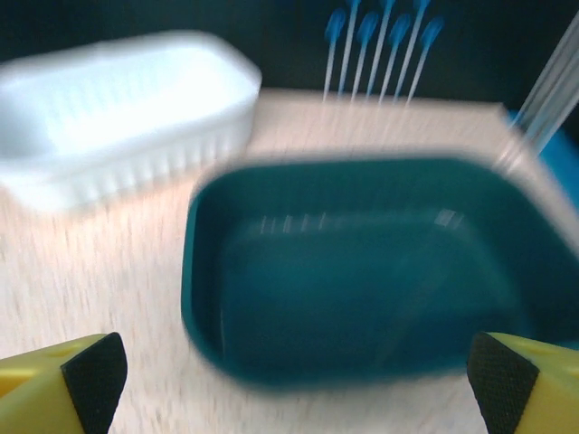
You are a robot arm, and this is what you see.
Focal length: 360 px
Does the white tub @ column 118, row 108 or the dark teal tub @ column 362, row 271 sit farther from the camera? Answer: The white tub
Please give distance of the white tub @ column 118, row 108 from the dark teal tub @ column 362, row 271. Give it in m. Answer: About 0.330 metres
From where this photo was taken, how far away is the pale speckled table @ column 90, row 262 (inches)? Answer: About 10.5 inches
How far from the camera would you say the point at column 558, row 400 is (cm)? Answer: About 6.4 centimetres
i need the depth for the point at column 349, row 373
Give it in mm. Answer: About 163 millimetres
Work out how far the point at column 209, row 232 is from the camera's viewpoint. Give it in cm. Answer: About 25.3 centimetres
